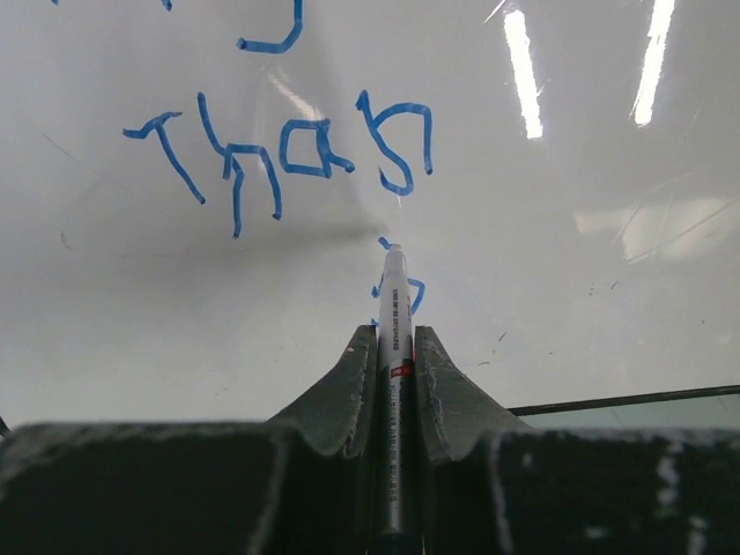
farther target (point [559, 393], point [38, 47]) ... point [559, 393]
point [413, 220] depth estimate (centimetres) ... 22
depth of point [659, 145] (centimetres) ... 20
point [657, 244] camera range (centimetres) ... 22
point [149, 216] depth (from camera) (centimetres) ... 22
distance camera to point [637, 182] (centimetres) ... 21
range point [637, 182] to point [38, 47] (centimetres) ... 24
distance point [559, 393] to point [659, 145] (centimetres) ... 14
